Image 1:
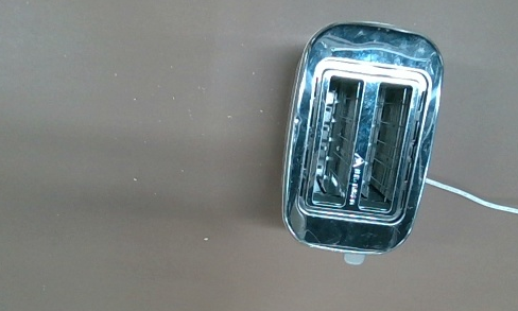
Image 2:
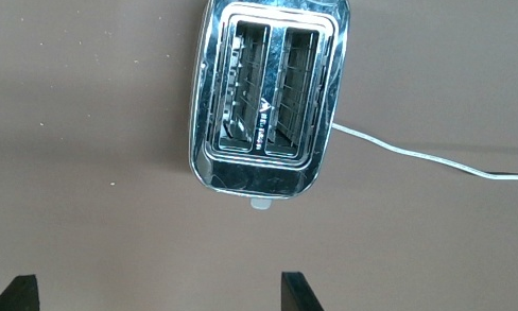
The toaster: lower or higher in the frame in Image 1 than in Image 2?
Lower

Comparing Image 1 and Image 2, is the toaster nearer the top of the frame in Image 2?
Yes

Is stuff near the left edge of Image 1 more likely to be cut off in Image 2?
Yes

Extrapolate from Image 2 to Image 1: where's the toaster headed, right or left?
Right

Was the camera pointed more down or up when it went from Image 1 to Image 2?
Down

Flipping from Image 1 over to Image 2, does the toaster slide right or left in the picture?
Left

